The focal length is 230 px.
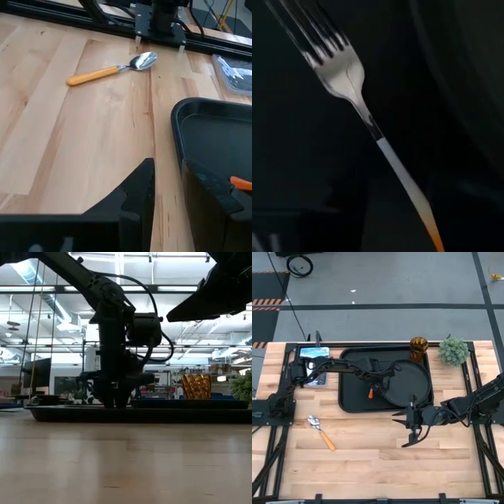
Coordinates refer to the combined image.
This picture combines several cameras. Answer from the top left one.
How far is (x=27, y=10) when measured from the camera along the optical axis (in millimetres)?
515

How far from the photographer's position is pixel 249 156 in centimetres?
32.5

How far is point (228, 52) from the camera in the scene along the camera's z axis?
0.551 m

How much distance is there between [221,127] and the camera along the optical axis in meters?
0.360

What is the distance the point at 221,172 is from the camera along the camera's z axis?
295mm

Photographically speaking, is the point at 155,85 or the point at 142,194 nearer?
the point at 142,194

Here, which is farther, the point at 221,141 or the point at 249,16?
the point at 249,16

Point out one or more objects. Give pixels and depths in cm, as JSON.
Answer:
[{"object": "spoon", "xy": [113, 68], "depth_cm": 41.6}]

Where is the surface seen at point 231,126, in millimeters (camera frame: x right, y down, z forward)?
(180, 1, 368)

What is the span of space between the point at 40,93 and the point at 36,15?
10.30 inches

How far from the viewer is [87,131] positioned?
31.4 centimetres

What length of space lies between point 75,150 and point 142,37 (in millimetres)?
338

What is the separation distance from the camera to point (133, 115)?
0.351 m

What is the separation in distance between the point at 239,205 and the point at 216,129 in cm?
31.8

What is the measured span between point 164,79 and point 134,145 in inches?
7.26

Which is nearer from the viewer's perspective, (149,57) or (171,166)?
(171,166)

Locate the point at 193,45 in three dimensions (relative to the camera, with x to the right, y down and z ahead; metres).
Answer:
(0.164, -0.196, 0.539)

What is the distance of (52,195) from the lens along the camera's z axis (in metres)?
0.245
